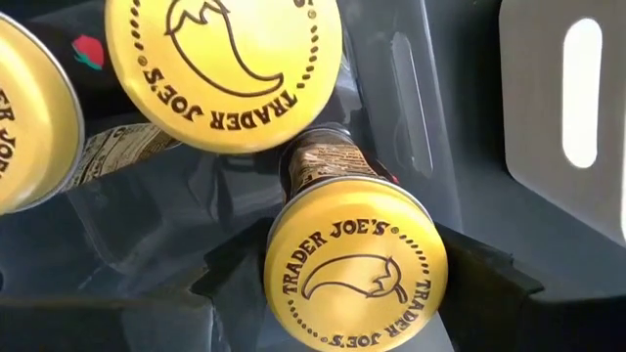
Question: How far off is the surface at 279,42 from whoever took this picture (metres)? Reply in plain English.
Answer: The surface at 279,42 appears at a camera distance of 0.063 metres.

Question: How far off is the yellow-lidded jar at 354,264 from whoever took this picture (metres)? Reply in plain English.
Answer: The yellow-lidded jar at 354,264 appears at a camera distance of 0.077 metres.

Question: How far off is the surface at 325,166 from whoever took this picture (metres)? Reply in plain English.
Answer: The surface at 325,166 appears at a camera distance of 0.101 metres.

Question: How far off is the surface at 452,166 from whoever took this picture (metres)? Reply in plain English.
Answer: The surface at 452,166 appears at a camera distance of 0.194 metres.

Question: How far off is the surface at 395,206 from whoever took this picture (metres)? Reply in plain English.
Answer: The surface at 395,206 appears at a camera distance of 0.075 metres.

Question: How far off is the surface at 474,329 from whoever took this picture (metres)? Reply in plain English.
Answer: The surface at 474,329 appears at a camera distance of 0.074 metres.

